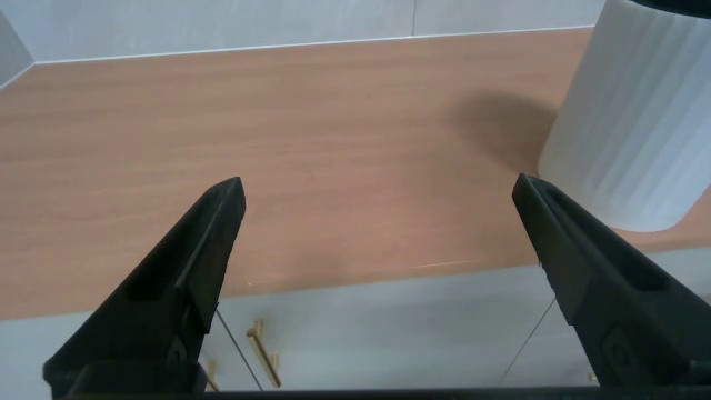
Operator: What's the range from the camera to the white ribbed cylindrical utensil holder near (644, 111), in millimetres?
Robot: 290
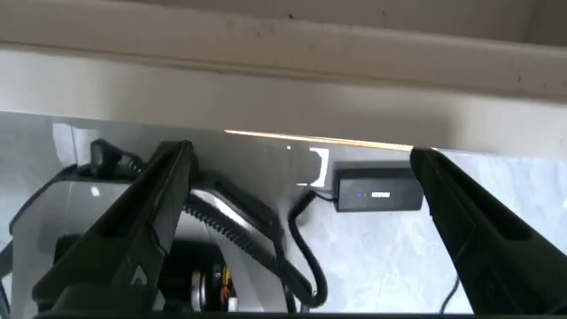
Operator: What's the range from the camera to the spot at pixel (63, 138), in millimetres?
Robot: 607
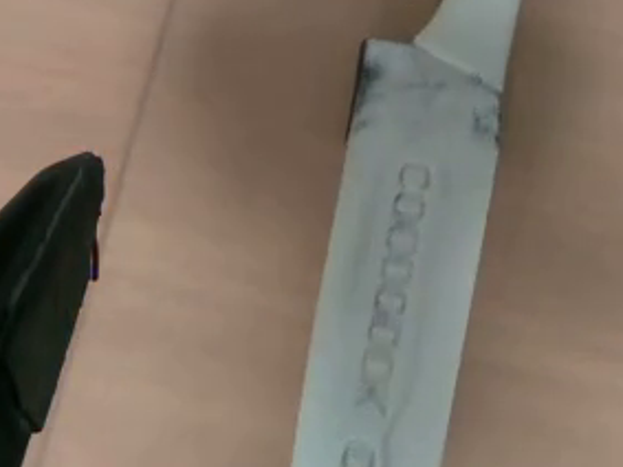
Operator: What's the range from the camera to the knife near (406, 276), in millimetres?
Robot: 192
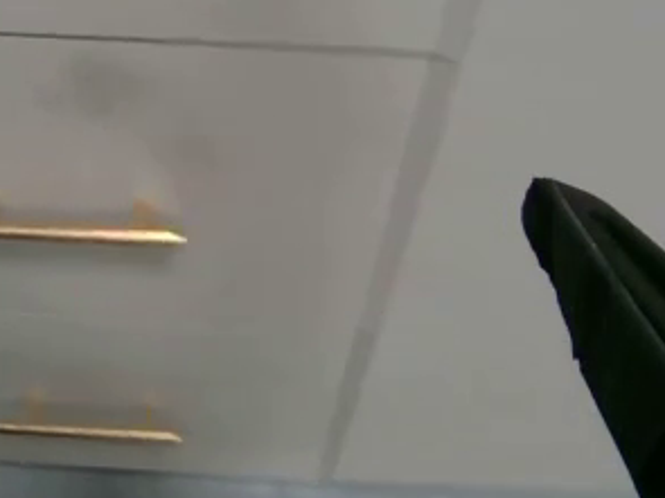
Operator: What's the range from the camera to the spot at pixel (627, 41), in millimetres?
Robot: 396
